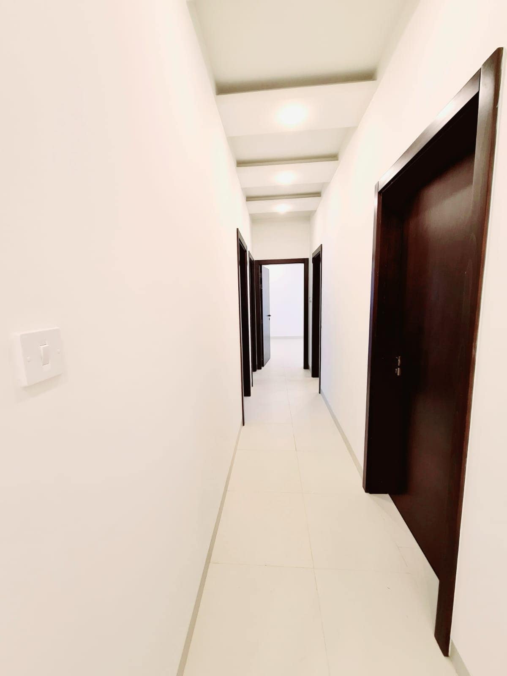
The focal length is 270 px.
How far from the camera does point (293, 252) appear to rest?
15.7ft

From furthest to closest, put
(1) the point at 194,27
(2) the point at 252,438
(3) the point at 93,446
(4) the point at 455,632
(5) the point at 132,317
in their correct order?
1. (2) the point at 252,438
2. (1) the point at 194,27
3. (4) the point at 455,632
4. (5) the point at 132,317
5. (3) the point at 93,446

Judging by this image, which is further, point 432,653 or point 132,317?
point 432,653

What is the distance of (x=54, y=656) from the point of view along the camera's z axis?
475 mm

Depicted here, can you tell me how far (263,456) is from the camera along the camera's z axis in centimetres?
239

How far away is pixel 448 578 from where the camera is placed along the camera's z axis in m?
1.02

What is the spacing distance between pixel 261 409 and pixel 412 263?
2419 mm

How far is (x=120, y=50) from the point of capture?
700mm

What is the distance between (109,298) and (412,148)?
4.94 ft

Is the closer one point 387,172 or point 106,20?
point 106,20

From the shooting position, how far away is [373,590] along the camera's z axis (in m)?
1.31

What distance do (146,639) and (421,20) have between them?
2.58 m

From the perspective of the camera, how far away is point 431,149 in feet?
3.93

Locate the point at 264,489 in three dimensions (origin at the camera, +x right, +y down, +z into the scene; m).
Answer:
(0.08, 1.11, 1.99)

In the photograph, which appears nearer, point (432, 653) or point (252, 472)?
point (432, 653)

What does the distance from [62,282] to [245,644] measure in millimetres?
1529

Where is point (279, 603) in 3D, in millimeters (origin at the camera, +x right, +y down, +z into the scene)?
(121, 1234, 1251)

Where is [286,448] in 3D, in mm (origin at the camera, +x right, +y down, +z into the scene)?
(306, 1032, 2520)

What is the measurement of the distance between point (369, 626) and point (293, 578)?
358 mm

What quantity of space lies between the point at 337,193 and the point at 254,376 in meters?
3.07

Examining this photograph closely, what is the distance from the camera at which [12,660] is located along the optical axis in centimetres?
40

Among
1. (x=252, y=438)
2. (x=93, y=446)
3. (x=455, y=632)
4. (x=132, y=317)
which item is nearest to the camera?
(x=93, y=446)

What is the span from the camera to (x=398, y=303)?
5.77ft
